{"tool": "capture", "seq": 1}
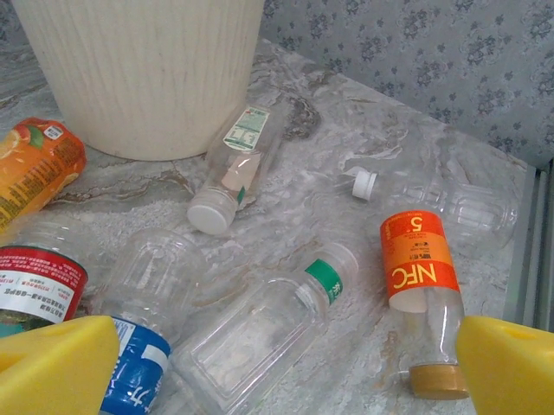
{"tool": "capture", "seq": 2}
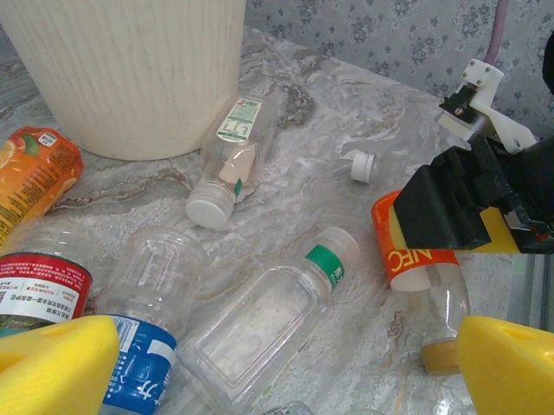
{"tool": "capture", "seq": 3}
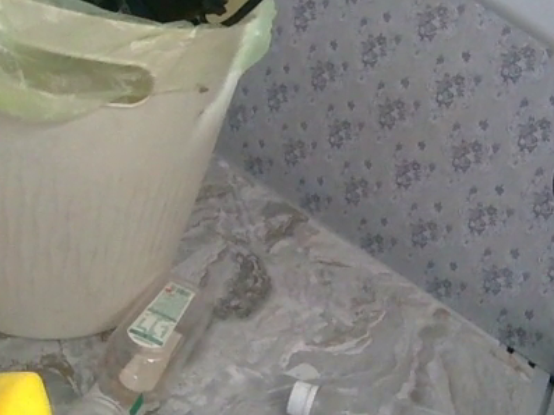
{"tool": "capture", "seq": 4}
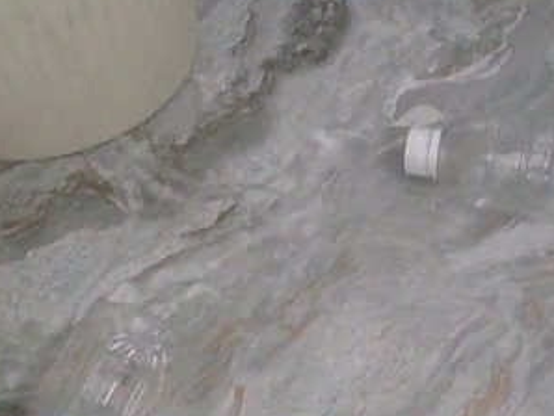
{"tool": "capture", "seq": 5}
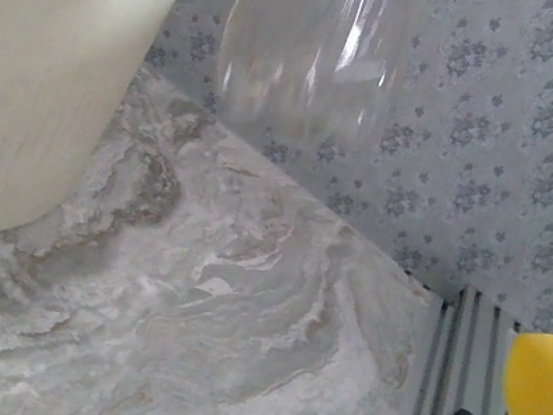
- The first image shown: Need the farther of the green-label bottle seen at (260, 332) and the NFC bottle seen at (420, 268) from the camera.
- the NFC bottle
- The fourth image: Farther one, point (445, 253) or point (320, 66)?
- point (320, 66)
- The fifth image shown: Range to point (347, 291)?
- 61.2 centimeters
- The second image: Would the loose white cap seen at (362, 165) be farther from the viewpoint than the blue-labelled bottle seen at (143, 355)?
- yes
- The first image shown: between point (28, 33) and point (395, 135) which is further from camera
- point (395, 135)
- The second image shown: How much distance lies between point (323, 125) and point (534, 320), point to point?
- 31.7 centimeters
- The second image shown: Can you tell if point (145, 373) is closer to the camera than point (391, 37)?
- yes
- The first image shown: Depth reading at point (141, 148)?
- 36.1 centimeters
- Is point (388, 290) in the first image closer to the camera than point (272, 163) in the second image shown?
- yes
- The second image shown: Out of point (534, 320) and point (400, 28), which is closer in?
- point (534, 320)
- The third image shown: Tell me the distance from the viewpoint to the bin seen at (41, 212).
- 39.7 centimeters
